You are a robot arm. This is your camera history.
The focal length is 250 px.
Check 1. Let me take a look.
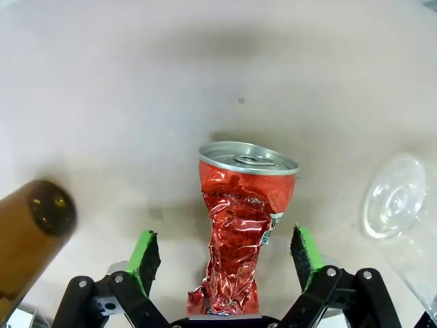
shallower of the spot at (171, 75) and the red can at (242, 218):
red can at (242, 218)
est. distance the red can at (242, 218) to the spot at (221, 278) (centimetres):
4
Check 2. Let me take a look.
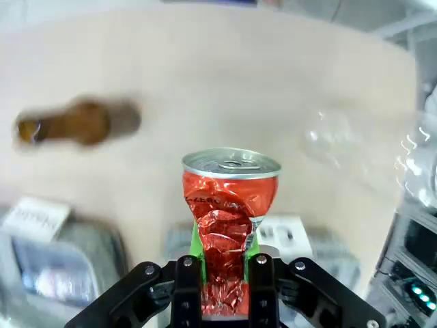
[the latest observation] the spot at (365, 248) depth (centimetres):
37
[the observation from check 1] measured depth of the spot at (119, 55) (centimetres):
13
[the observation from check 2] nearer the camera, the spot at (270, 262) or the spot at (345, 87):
spot at (270, 262)
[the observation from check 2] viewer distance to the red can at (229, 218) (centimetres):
12
